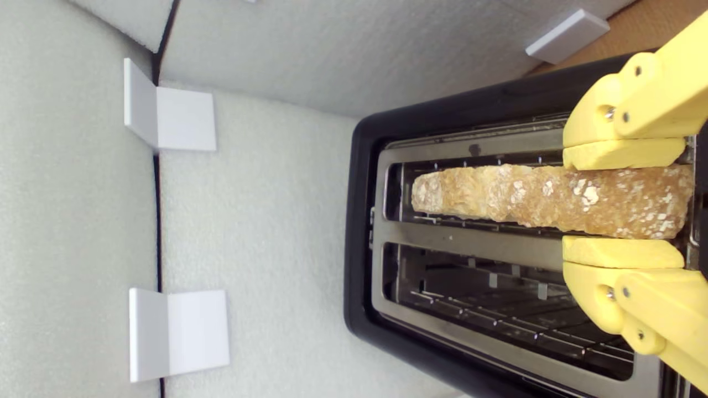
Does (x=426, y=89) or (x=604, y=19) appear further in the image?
(x=426, y=89)

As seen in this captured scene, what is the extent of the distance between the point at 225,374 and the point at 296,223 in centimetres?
18.7

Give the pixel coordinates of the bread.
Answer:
[547, 199]

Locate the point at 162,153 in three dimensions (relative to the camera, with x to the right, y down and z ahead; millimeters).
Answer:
(-195, -61, 450)

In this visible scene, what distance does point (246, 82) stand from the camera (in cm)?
48.3

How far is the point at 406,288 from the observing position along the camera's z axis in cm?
40.2

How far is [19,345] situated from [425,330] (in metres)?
0.299

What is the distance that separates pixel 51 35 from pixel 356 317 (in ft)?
1.213

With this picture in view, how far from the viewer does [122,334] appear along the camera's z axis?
1.135 ft

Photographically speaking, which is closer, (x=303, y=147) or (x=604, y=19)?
(x=604, y=19)

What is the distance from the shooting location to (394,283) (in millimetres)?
407

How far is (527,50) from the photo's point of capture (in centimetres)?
45.4

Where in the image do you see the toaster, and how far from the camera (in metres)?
(365, 221), 0.425 metres

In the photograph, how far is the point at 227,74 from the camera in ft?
1.525

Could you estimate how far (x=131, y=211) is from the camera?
1.278 ft

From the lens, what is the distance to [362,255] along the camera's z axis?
430mm

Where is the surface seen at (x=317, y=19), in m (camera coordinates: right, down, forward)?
(-0.023, -0.179, 0.390)

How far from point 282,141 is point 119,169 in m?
0.197
